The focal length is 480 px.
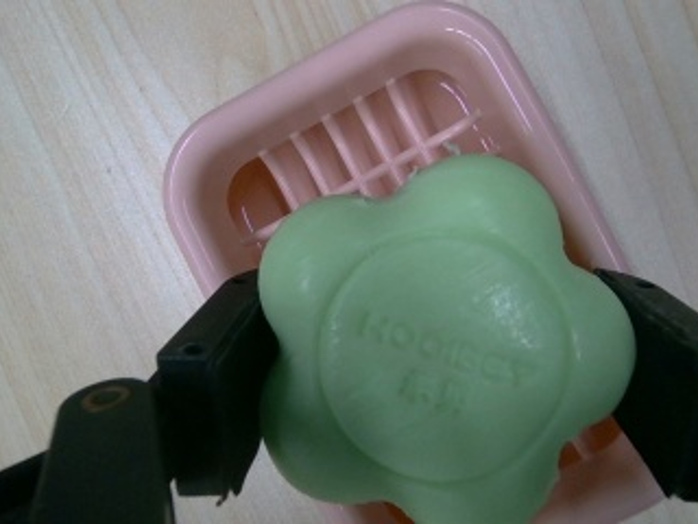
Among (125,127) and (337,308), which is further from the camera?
(125,127)

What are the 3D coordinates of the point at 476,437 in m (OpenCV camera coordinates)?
(0.018, 0.025, 0.065)

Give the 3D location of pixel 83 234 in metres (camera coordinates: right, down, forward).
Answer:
(-0.079, -0.008, 0.148)

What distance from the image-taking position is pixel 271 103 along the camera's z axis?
0.106 m

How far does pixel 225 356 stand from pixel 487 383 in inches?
1.44

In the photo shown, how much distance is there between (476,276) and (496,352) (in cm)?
1.1

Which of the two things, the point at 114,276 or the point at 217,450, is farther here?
the point at 114,276

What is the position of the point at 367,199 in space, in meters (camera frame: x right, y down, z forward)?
(0.003, -0.010, 0.074)

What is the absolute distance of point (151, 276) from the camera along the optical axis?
14.6 cm

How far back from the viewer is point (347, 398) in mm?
69

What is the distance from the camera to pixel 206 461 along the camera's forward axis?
69mm

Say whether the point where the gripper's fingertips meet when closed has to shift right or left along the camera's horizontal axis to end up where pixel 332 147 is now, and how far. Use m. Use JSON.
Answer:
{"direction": "left", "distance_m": 0.022}

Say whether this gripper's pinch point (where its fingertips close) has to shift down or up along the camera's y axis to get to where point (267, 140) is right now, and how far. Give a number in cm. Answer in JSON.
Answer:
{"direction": "up", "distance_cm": 3.5}

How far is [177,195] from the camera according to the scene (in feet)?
0.357

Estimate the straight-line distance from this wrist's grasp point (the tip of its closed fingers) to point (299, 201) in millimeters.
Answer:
40

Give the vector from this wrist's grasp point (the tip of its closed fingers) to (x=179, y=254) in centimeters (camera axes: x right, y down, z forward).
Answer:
(-6.8, -0.9, 3.3)

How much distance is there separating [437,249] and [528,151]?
0.048 meters

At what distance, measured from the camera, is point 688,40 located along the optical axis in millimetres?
121

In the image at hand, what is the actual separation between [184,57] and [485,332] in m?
0.124

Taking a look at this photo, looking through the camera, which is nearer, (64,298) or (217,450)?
(217,450)

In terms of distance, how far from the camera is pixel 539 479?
6.7 centimetres

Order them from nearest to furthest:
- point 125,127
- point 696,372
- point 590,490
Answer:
point 696,372 → point 590,490 → point 125,127

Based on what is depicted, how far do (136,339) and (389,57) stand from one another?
108 millimetres

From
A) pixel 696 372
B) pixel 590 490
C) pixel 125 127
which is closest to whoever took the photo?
pixel 696 372

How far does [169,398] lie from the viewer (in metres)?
0.067

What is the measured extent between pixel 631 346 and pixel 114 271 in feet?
0.452

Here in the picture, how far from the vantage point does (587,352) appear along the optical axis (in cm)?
6.5
